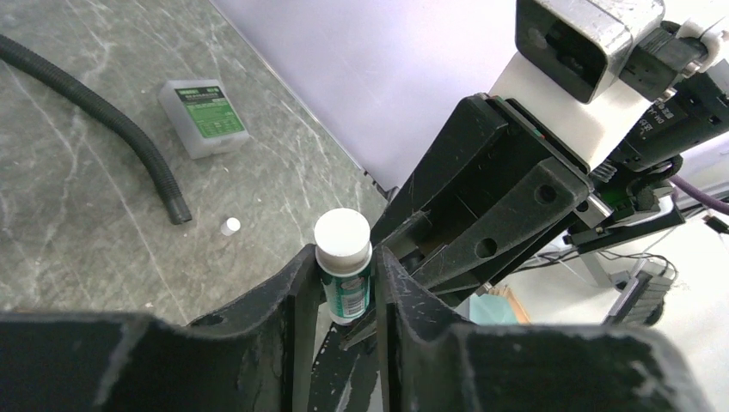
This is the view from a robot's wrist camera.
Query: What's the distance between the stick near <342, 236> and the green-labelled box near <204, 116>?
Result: about 47.6 cm
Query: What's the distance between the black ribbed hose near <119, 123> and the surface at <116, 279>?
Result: about 19.2 cm
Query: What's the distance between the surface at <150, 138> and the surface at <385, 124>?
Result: about 45.7 cm
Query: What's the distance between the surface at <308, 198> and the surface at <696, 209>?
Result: about 69.0 cm
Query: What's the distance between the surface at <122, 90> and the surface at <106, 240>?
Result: about 21.9 cm
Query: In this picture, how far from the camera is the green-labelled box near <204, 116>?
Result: about 52.3 cm
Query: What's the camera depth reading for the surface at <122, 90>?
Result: about 49.9 cm
